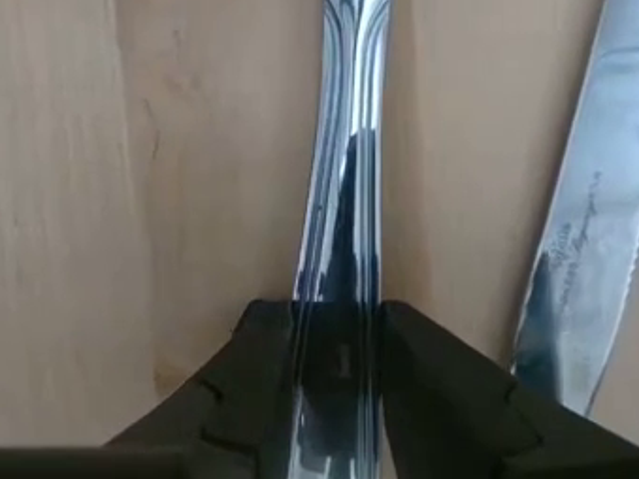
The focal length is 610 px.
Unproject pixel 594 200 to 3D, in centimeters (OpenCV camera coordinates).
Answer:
(4.7, -0.7, 10.6)

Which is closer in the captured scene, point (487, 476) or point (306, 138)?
point (487, 476)

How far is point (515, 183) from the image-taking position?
10.3cm

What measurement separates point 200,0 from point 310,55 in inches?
0.75

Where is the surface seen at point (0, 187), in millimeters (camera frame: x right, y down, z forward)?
(-51, -8, 94)

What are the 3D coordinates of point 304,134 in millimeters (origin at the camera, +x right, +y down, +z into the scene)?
(-3, -17, 99)

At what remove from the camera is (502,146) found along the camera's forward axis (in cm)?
10.2

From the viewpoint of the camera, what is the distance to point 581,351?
0.108m

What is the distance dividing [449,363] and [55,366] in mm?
62

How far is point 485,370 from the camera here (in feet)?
0.261

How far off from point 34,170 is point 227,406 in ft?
0.177

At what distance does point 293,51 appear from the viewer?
0.096m

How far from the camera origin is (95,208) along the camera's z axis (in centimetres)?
9.6

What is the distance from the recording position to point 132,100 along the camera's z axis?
0.095 meters

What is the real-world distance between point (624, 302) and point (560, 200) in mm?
21

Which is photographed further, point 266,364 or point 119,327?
point 119,327

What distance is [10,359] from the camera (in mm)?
97

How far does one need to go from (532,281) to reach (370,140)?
0.119 ft

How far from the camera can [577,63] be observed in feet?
0.337

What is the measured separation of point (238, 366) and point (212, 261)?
26mm

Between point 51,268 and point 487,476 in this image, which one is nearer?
point 487,476
